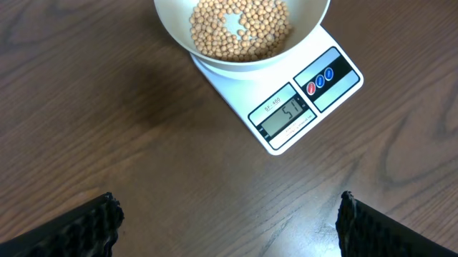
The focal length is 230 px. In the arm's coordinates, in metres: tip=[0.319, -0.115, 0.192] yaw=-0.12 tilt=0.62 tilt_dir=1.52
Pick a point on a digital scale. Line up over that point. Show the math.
Digital scale: at (282, 96)
Spot straight below the gripper: (237, 180)
Gap right in the picture ≈ 0.055 m
Gap up in the picture ≈ 0.103 m
Picture right, in the arm's axes = (cos(yaw), sin(yaw)) = (cos(-0.12), sin(-0.12)) = (0.993, -0.120)
Picture up, in the arm's axes = (-sin(yaw), cos(yaw)) = (0.120, 0.993)
Move = gap right · picture right + gap up · picture up = 0.055 · (0.993, -0.120) + 0.103 · (0.120, 0.993) = (0.067, 0.096) m
Target = tip + move = (0.319, -0.115) + (0.067, 0.096) = (0.386, -0.019) m
Distance to move = √(0.067² + 0.096²) = 0.117 m
Lined up to begin with (within 0.02 m)? 0.117 ≥ 0.02, so no
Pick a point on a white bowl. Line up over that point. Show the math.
White bowl: at (177, 11)
Spot straight below the gripper: (237, 180)
Gap right in the picture ≈ -0.067 m
Gap up in the picture ≈ 0.187 m
Picture right, in the arm's axes = (cos(yaw), sin(yaw)) = (cos(-0.12), sin(-0.12)) = (0.993, -0.120)
Picture up, in the arm's axes = (-sin(yaw), cos(yaw)) = (0.120, 0.993)
Move = gap right · picture right + gap up · picture up = -0.067 · (0.993, -0.120) + 0.187 · (0.120, 0.993) = (-0.044, 0.194) m
Target = tip + move = (0.319, -0.115) + (-0.044, 0.194) = (0.275, 0.079) m
Distance to move = √((-0.044)² + 0.194²) = 0.199 m
Lined up to begin with (within 0.02 m)? 0.199 ≥ 0.02, so no
